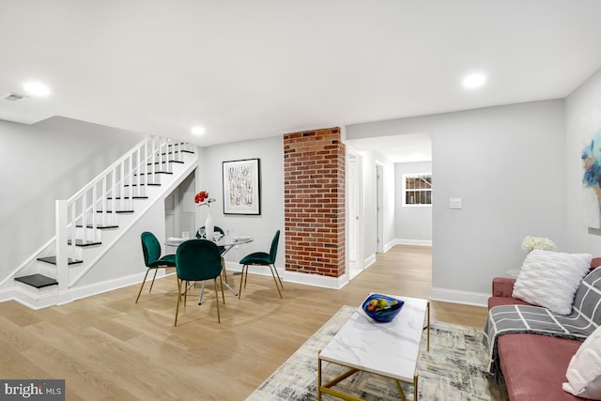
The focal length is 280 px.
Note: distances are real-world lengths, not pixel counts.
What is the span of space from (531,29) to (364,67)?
1.07 meters

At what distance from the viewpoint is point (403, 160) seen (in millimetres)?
7523

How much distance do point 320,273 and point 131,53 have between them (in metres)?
3.40

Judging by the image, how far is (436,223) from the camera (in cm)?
363

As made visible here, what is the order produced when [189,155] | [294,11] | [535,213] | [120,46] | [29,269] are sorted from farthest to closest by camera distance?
[189,155] > [29,269] > [535,213] > [120,46] > [294,11]

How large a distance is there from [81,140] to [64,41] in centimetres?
335

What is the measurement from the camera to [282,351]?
2.38 meters

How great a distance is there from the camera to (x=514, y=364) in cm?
150

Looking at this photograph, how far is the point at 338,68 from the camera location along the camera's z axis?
7.64 ft

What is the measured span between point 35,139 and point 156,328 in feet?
11.3

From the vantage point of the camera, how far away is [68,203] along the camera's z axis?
370 cm

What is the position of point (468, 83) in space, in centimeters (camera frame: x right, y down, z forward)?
(156, -109, 264)

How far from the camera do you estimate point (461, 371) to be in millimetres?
2053

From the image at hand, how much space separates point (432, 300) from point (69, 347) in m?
3.83

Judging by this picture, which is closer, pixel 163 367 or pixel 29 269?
pixel 163 367

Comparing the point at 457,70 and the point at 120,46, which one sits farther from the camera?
the point at 457,70

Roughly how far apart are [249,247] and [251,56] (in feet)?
11.5

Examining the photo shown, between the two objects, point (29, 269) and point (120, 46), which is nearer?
point (120, 46)

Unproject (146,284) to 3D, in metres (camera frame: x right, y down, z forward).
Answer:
(-2.36, 1.27, 4.33)

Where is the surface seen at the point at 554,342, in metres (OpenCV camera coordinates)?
(1.47, 0.82, 1.65)

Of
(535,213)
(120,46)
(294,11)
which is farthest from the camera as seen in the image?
(535,213)

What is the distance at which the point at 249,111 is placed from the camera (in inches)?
136

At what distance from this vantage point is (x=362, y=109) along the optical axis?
11.2ft
